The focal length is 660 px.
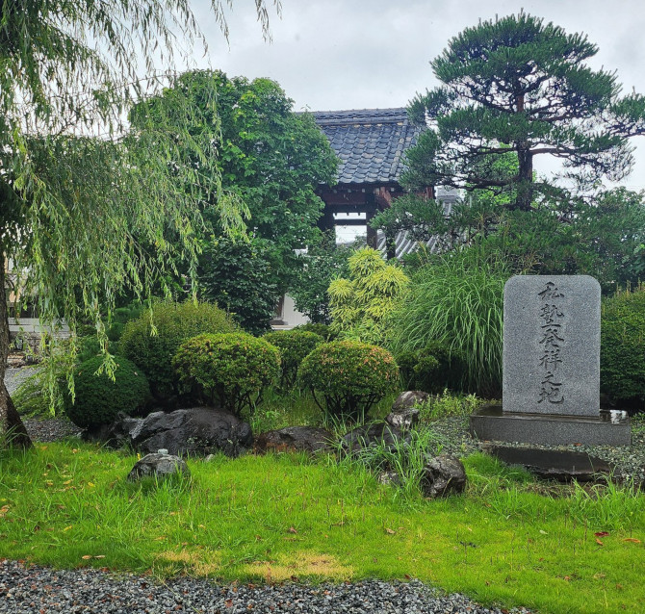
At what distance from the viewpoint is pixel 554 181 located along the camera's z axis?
11305 mm

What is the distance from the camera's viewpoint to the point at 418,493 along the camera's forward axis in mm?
4633

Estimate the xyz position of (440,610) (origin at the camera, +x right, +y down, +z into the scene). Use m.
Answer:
(0.55, 1.43, 3.09)

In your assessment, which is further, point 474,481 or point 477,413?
point 477,413

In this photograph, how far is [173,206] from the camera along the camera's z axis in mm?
5184

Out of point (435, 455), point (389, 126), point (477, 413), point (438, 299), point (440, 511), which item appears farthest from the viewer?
point (389, 126)

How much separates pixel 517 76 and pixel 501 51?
648mm

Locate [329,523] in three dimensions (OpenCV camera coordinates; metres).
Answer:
(0.05, 1.36, 4.14)

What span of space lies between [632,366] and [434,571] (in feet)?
16.3

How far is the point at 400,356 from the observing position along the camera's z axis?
8234mm

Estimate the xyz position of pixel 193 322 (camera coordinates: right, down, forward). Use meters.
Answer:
(-1.57, 0.19, 8.05)

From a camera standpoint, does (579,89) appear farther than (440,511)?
Yes

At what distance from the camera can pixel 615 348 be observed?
7.50m

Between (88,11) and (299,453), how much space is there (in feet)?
13.1

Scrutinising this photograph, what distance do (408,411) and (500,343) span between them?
7.41 ft

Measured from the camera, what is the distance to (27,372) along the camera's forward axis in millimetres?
11305

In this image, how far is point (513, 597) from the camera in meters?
3.17

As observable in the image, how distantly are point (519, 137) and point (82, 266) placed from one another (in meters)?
7.70

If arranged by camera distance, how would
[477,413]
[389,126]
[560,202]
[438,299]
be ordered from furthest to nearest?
1. [389,126]
2. [560,202]
3. [438,299]
4. [477,413]

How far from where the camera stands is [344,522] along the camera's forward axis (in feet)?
13.7

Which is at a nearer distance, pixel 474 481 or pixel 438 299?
pixel 474 481

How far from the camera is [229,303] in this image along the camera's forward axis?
10.5m

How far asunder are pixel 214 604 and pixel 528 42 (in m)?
10.5
